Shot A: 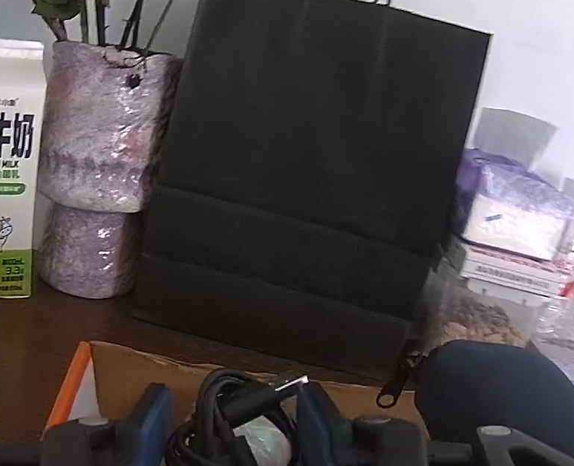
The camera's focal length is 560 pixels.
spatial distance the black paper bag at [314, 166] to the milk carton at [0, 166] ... 26.8 centimeters
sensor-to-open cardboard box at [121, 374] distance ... 31.5 centimeters
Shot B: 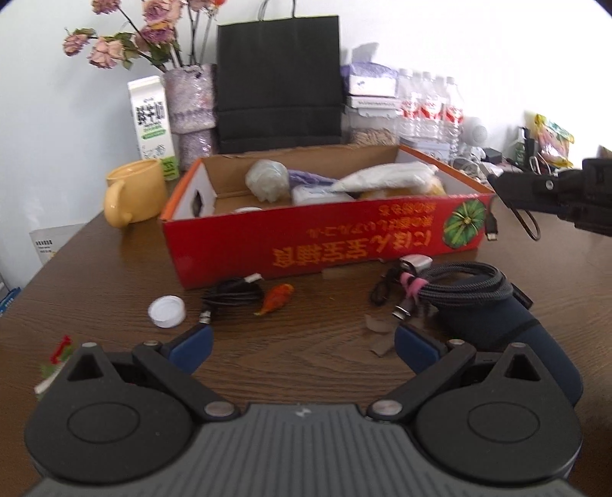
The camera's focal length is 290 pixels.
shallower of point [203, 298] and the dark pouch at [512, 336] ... The dark pouch at [512, 336]
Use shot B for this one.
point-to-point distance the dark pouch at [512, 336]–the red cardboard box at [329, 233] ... 16.4 centimeters
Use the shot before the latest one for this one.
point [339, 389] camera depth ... 33.8 centimeters
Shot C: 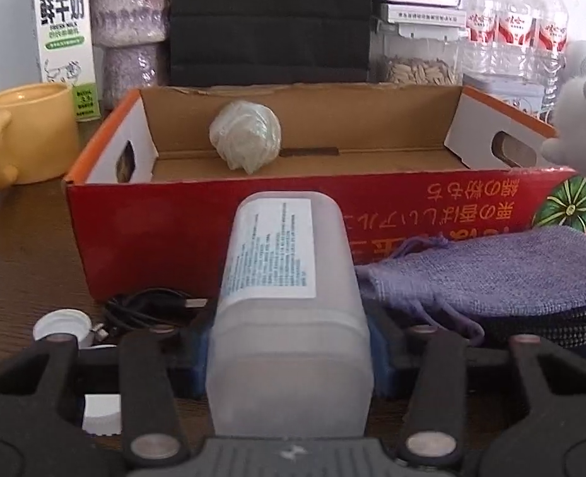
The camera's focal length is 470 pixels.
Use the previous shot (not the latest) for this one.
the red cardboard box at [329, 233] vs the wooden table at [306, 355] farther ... The red cardboard box
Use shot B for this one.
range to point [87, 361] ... 6.9 centimeters
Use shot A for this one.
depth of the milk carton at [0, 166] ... 42.2 centimeters
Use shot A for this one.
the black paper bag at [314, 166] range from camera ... 46.9 centimeters
